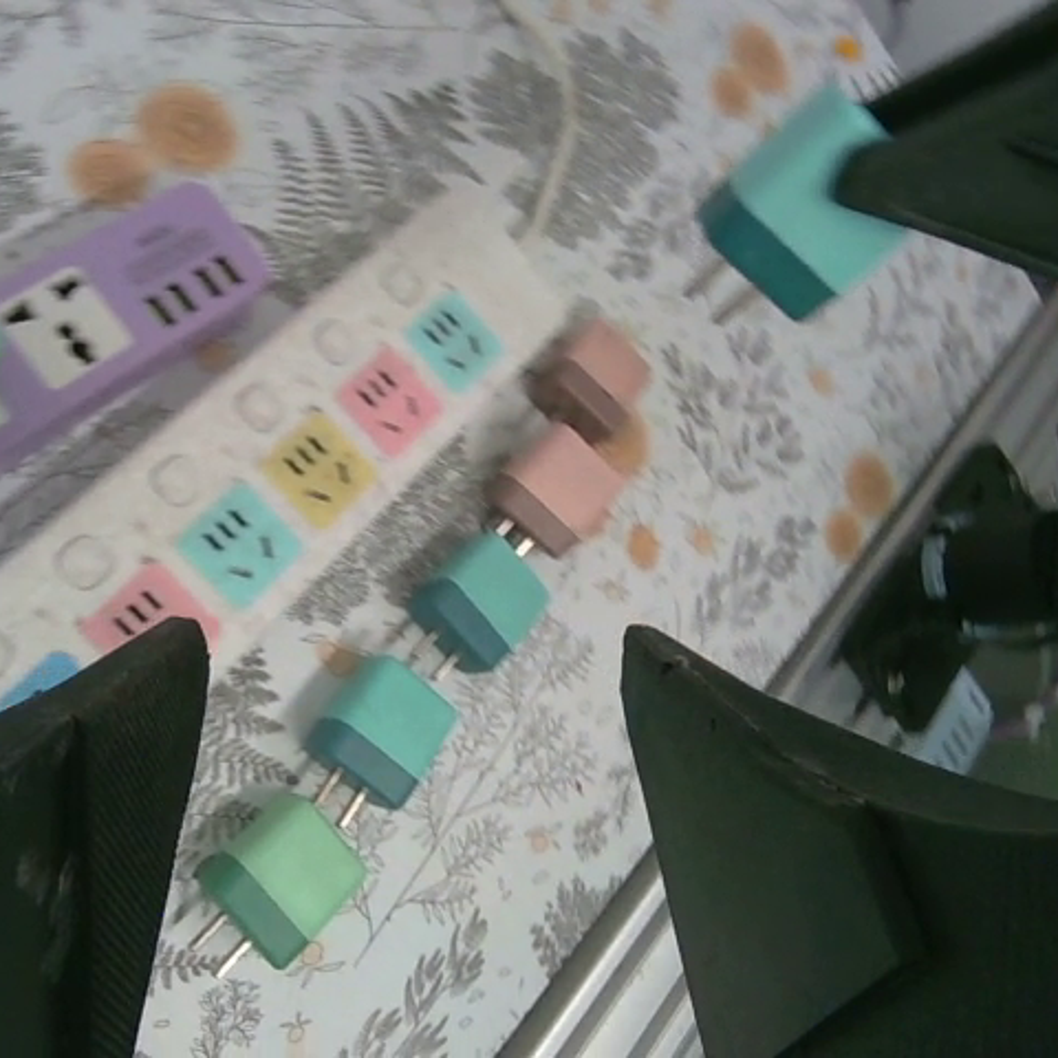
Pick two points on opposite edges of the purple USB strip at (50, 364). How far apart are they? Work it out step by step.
Physical size ≈ 5.2 cm
Endpoints: (5, 280), (80, 419)
Size in the image = √((80 - 5)² + (419 - 280)²) = 158 px
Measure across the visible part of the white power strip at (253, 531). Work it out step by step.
Physical size ≈ 7.5 cm
Endpoints: (166, 427), (302, 589)
Size in the image = √((302 - 166)² + (589 - 427)²) = 212 px
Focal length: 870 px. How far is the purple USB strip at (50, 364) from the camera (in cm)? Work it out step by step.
Depth = focal length × physical size / size in the image = 870 × 5.2 / 158 = 28.6 cm
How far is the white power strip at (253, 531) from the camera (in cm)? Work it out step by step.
Depth = focal length × physical size / size in the image = 870 × 7.5 / 212 = 30.8 cm
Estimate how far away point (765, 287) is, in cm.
23.2
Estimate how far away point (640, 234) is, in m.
0.45
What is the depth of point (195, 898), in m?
0.31
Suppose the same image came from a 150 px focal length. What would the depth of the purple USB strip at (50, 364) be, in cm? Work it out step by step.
Depth = focal length × physical size / size in the image = 150 × 5.2 / 158 = 4.9 cm
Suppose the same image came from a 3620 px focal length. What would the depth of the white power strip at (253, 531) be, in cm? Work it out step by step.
Depth = focal length × physical size / size in the image = 3620 × 7.5 / 212 = 128.1 cm
